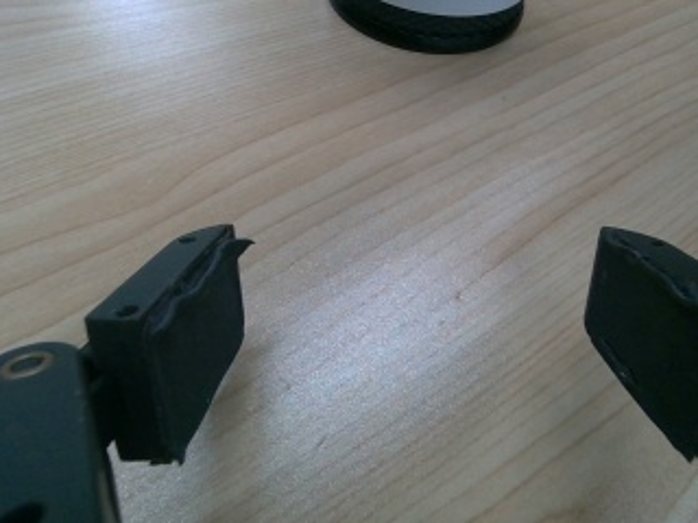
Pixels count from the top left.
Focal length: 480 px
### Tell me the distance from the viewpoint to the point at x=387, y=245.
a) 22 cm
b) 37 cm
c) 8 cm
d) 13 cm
d

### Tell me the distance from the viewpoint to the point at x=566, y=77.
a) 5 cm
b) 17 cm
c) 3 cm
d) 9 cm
b

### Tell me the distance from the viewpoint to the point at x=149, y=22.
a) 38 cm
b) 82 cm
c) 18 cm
c

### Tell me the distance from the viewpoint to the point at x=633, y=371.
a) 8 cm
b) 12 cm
a

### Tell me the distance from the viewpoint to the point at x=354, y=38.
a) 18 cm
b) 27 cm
a

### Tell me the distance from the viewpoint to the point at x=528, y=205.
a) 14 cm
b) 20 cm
a

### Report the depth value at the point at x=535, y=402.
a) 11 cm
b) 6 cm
a

